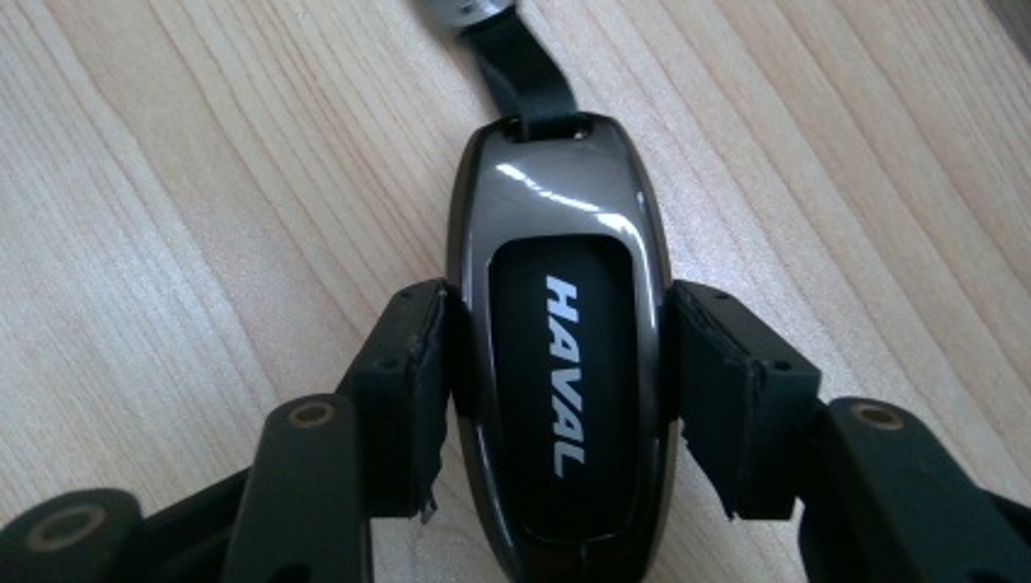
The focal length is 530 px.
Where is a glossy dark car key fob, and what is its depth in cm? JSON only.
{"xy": [555, 248], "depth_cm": 8.4}
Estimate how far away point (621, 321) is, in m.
0.083
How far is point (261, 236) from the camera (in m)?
0.111
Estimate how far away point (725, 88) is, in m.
0.111
